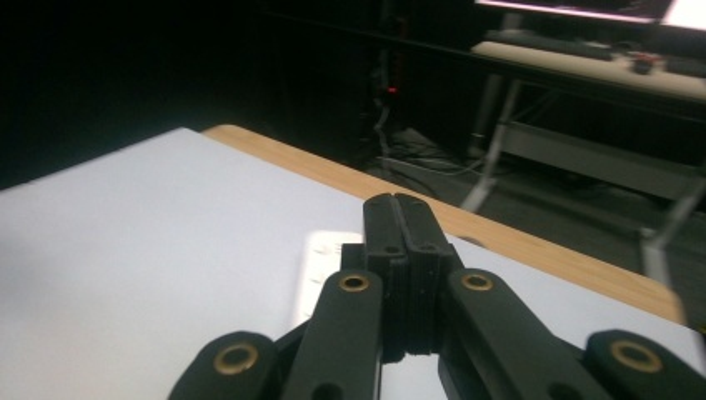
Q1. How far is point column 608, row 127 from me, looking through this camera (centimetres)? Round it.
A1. about 193 cm

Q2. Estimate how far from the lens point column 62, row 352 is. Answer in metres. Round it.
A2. about 0.31 m

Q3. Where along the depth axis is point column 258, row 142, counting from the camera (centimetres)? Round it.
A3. about 72 cm

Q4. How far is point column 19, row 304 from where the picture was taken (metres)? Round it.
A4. about 0.34 m

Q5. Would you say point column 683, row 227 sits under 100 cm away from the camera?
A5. no

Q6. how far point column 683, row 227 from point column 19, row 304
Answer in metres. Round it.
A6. about 2.47 m

